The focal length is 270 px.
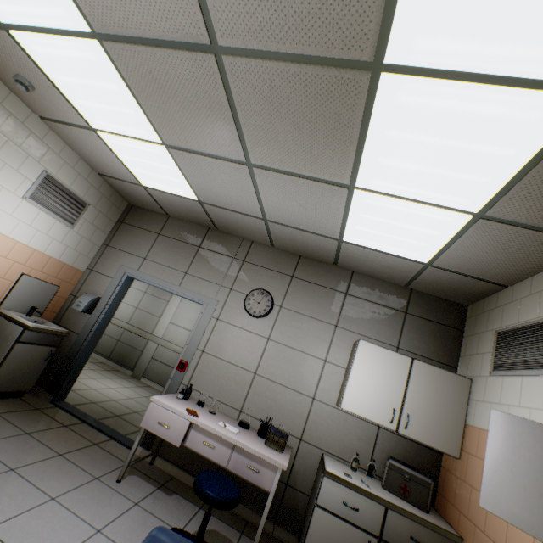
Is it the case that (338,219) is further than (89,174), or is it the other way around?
(89,174)

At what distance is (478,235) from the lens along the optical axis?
7.64 feet

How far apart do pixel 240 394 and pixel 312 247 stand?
220 centimetres

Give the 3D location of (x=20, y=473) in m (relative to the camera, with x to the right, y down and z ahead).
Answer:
(-2.21, 1.78, 2.39)

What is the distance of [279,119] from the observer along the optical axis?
6.61 ft

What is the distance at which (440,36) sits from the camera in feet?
4.10

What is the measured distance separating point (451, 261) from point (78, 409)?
5.27 m

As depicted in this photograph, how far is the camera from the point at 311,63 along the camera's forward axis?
158 centimetres

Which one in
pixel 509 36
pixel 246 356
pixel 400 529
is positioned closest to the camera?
pixel 509 36

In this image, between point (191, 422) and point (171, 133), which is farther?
point (191, 422)

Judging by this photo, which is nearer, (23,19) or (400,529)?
(23,19)

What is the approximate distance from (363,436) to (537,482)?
190cm

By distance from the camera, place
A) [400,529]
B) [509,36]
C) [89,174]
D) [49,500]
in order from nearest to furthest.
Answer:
1. [509,36]
2. [49,500]
3. [400,529]
4. [89,174]

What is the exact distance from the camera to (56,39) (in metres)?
2.13

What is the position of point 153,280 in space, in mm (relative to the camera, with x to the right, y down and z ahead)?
(-1895, 143, 4348)

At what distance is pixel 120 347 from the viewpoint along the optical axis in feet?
24.3

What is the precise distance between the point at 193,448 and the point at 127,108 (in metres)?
3.43

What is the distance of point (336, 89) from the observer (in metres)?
1.66

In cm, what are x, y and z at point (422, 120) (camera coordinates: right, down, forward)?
(91, -90, 163)

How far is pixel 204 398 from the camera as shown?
3621 mm

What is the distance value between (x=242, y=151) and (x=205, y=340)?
261 centimetres

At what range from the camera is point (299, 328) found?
12.4 feet

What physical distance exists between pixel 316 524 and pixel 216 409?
64.2 inches
